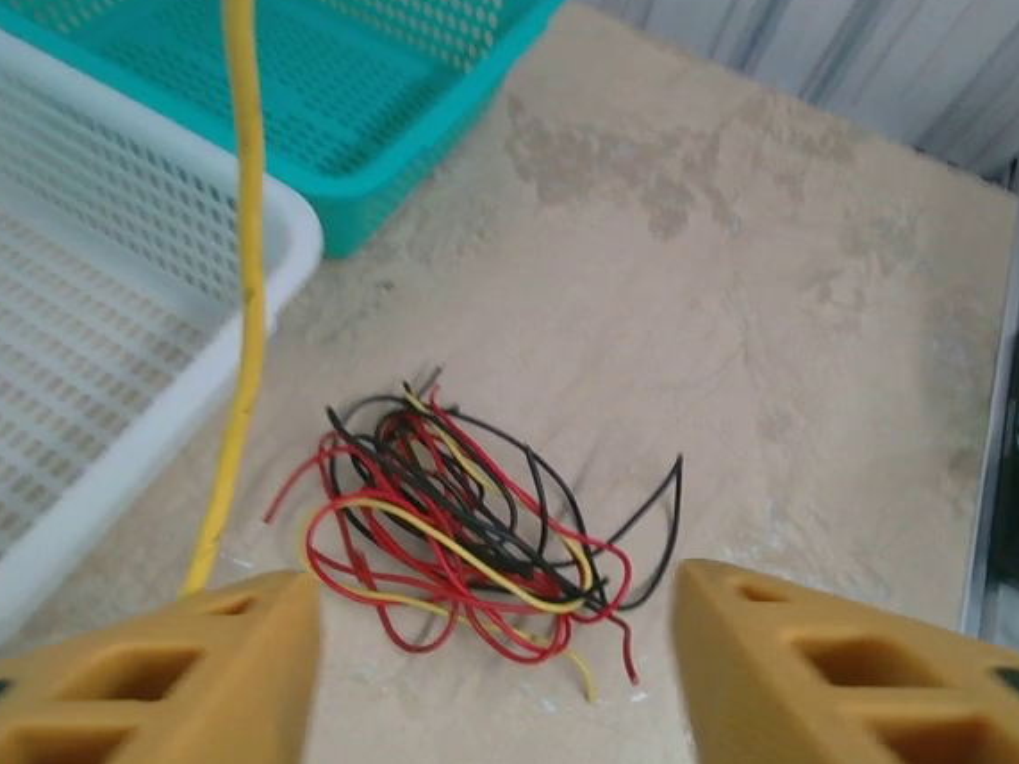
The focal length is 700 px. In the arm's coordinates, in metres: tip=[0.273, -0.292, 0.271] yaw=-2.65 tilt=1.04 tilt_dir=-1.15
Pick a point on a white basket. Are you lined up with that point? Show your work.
White basket: at (81, 282)
Where the gripper would land if lowered vertically: (414, 729)
Gap right in the picture ≈ -0.209 m
Gap up in the picture ≈ 0.223 m
Picture right, in the arm's axes = (cos(yaw), sin(yaw)) = (cos(-2.65), sin(-2.65)) = (-0.882, -0.472)
Picture up, in the arm's axes = (-sin(yaw), cos(yaw)) = (0.472, -0.882)
Move = gap right × picture right + gap up × picture up = -0.209 × (-0.882, -0.472) + 0.223 × (0.472, -0.882) = (0.290, -0.098) m
Target = tip + move = (0.273, -0.292) + (0.290, -0.098) = (0.563, -0.390) m
Distance to move = √(0.290² + (-0.098)²) = 0.306 m
Lined up (within 0.02 m)? 0.306 ≥ 0.02, so no
